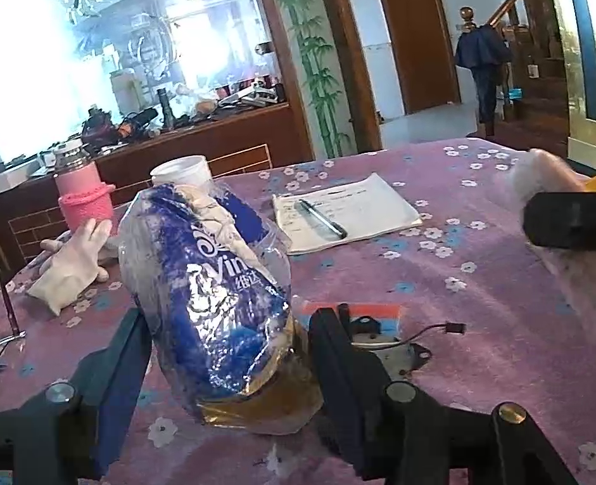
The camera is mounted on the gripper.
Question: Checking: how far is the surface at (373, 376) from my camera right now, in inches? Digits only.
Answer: 3.5

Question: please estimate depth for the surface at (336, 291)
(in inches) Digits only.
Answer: 14.4

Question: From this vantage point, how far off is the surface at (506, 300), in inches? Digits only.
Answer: 11.7

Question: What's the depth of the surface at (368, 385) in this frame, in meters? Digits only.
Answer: 0.086

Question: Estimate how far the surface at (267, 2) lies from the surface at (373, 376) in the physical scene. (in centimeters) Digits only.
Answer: 127.3

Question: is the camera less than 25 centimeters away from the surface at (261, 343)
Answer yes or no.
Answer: Yes

